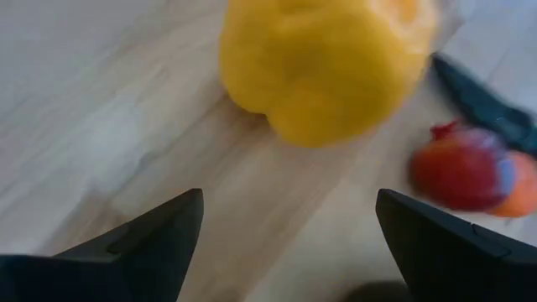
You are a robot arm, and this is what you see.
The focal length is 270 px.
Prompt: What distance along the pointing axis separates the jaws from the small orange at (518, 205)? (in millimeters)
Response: about 43 mm

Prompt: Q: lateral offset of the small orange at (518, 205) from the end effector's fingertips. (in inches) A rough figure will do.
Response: right 5 in

